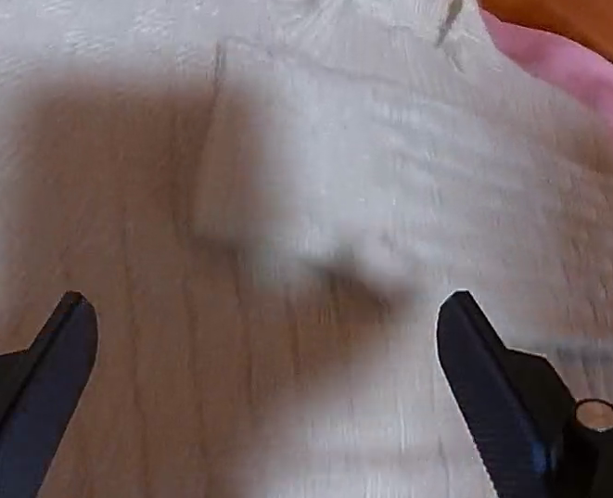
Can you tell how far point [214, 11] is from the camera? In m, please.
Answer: 0.241 m.
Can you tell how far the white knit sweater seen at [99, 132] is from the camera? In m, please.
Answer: 0.190 m.
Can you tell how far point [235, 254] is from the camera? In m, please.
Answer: 0.203 m.
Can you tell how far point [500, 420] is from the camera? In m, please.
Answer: 0.089 m.
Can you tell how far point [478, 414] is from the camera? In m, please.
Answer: 0.096 m.
